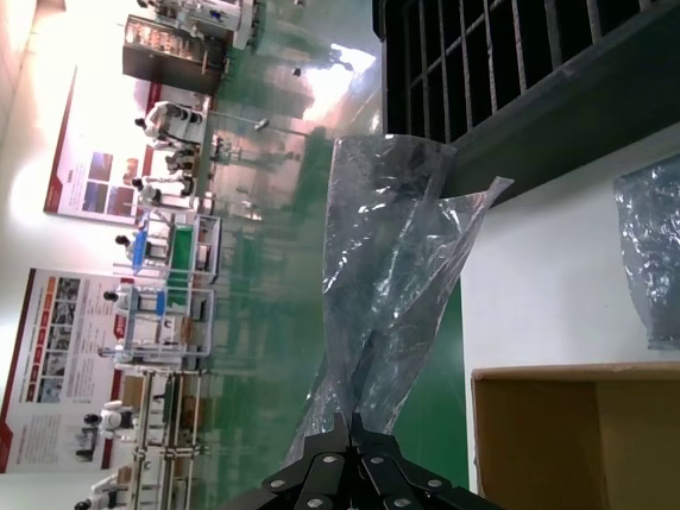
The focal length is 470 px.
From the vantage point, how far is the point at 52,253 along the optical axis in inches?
260.53

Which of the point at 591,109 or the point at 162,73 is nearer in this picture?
the point at 591,109

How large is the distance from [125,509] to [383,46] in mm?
7035

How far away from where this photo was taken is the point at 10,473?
6.068 m

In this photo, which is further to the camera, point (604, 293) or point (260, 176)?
point (260, 176)

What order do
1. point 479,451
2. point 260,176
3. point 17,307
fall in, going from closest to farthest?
point 479,451
point 260,176
point 17,307

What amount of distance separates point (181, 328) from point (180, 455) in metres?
1.665

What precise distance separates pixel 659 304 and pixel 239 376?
4.940 meters

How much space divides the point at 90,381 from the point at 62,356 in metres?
0.532

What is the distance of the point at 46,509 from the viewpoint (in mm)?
6150

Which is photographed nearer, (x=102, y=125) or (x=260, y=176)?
(x=260, y=176)

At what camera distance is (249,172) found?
224.67 inches

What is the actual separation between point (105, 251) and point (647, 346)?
24.502 ft

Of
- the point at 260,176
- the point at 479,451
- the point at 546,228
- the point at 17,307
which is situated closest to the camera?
the point at 479,451

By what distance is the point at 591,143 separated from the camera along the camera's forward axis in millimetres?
476

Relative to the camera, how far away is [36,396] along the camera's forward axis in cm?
631.1

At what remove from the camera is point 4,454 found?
19.919 feet

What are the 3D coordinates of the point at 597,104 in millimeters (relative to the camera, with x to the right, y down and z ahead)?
(225, -132, 411)

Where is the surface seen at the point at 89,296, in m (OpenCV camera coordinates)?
(-3.669, 0.610, 6.717)

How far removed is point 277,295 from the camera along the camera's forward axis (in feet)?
13.708

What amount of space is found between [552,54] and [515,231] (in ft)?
0.766

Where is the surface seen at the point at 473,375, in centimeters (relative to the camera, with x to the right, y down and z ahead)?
(11.7, 10.5, 41.1)

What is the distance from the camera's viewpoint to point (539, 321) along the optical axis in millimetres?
548
